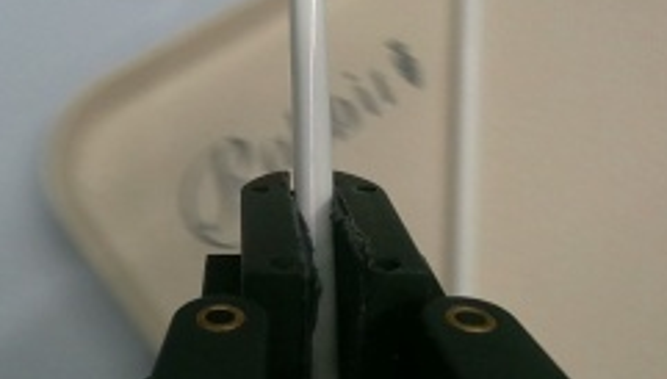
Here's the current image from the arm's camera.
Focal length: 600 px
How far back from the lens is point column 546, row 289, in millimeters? It's roughly 192 mm from the lens.
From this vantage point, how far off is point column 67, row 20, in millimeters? It's about 206 mm away.
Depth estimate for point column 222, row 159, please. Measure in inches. It's 7.5 in away.
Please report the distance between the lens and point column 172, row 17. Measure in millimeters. Maybe 216 mm.
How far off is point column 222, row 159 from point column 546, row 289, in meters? My estimate is 0.107 m.
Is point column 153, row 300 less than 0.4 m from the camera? Yes.
